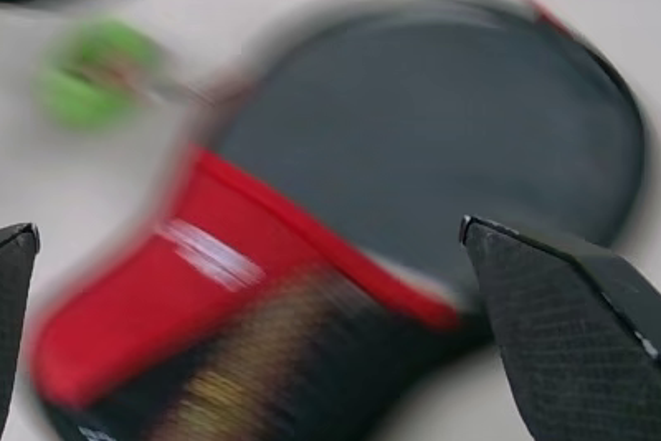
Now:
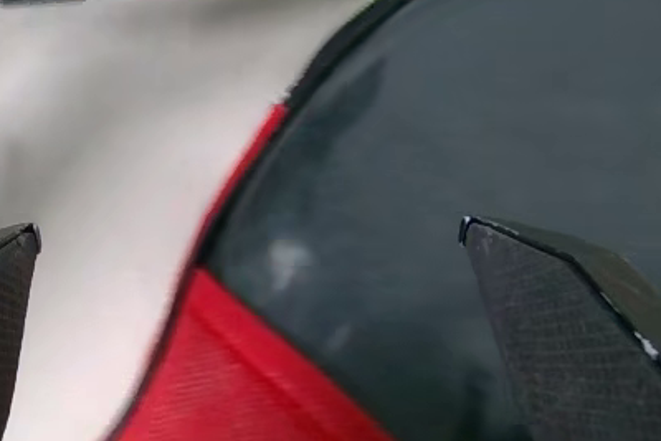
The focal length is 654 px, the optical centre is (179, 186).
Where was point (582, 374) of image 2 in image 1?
on the gripper
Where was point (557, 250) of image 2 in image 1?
on the gripper
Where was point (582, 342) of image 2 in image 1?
on the gripper
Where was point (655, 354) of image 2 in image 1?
on the gripper
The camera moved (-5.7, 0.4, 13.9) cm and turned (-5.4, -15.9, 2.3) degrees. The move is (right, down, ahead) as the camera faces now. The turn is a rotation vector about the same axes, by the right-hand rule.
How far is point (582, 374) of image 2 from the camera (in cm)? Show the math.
Match in image 1: it moves with the camera, so can't triangulate
Depth by eye: about 7.4 cm
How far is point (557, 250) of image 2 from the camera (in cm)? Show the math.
Match in image 1: it moves with the camera, so can't triangulate
Depth by eye: about 8.0 cm
